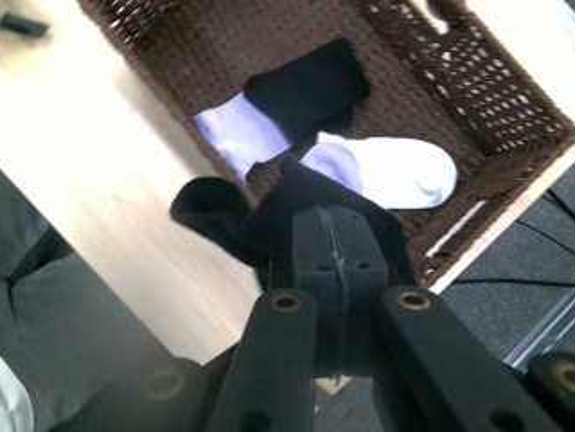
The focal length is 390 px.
Prompt: Tell me how far into the scene the black fabric sock at 308,92 sits, measured from the camera.
Response: Depth: 421 mm.

Prompt: Compute the real length of the black fabric sock at 308,92.
Response: close to 115 mm

Prompt: What gripper opening do I need for the black fabric sock at 308,92?
Response: Something like 79 mm.

